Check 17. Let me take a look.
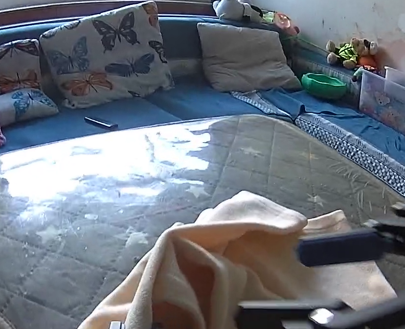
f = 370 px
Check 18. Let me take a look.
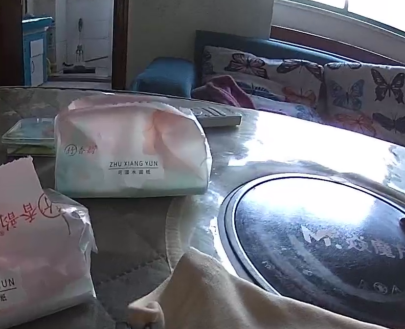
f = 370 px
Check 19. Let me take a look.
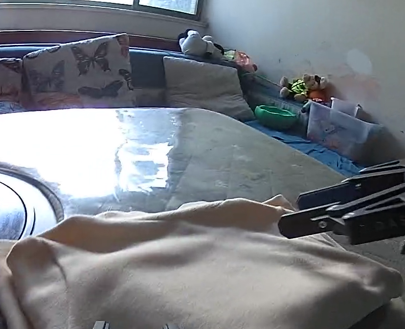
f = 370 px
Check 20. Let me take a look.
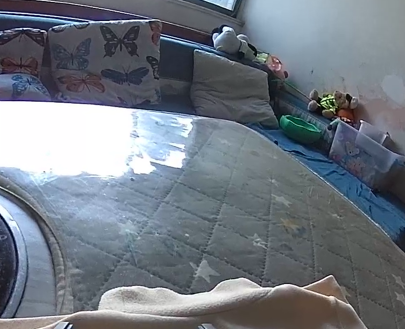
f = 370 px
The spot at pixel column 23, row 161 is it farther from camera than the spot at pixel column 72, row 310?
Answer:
yes
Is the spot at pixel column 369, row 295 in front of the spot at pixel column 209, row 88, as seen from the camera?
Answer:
yes
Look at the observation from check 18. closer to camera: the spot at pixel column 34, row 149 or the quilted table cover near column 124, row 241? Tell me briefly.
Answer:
The closer one is the quilted table cover near column 124, row 241.
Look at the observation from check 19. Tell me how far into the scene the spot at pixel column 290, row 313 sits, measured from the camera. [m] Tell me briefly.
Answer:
Approximately 0.17 m.
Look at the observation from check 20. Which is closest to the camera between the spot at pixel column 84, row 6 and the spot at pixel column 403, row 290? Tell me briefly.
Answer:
Should be the spot at pixel column 403, row 290.
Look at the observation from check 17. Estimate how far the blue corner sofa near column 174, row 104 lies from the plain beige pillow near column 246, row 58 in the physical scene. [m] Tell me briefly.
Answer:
It comes to 0.66 m.
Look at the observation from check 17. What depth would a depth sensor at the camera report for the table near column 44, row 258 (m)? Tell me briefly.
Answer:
0.26 m or so.
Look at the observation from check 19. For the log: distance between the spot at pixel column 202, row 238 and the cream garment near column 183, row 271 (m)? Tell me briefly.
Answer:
Somewhere around 0.05 m.
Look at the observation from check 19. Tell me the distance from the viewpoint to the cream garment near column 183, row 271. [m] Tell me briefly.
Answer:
About 0.21 m from the camera.
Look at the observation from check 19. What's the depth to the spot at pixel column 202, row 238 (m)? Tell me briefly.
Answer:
About 0.26 m from the camera.
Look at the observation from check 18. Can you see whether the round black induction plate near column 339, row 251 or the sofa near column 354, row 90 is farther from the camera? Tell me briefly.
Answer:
I think the sofa.
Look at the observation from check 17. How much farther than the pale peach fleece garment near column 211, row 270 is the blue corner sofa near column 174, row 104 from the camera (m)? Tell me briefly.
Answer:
Depth difference is 1.47 m.
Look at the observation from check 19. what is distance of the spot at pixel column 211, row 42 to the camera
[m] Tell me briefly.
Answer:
About 2.53 m from the camera.
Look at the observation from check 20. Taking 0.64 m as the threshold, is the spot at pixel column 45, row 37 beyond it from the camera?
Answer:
yes
